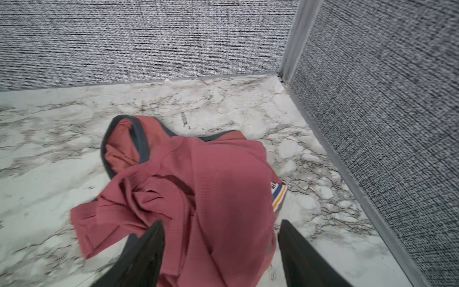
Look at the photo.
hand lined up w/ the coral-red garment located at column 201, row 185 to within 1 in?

no

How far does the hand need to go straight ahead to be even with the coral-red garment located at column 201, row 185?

roughly 0.083 m

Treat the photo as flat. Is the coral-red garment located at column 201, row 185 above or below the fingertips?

above

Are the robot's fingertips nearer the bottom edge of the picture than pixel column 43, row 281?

no

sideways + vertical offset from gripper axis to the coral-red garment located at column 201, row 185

left: 0.023 m, then down: 0.045 m

